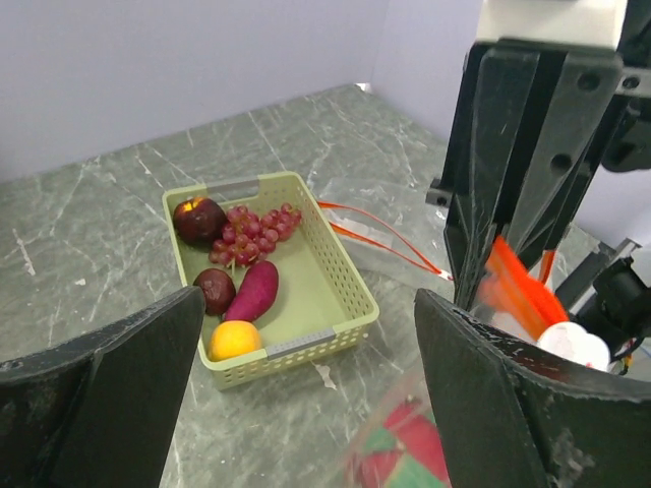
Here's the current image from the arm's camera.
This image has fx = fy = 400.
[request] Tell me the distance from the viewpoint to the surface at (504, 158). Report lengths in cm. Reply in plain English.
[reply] Judging by eye, the surface at (504, 158) is 17.4 cm from the camera.
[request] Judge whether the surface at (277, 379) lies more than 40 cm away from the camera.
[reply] Yep
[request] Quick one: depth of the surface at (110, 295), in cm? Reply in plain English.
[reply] Relative to the camera, the surface at (110, 295) sits at a depth of 53.7 cm.
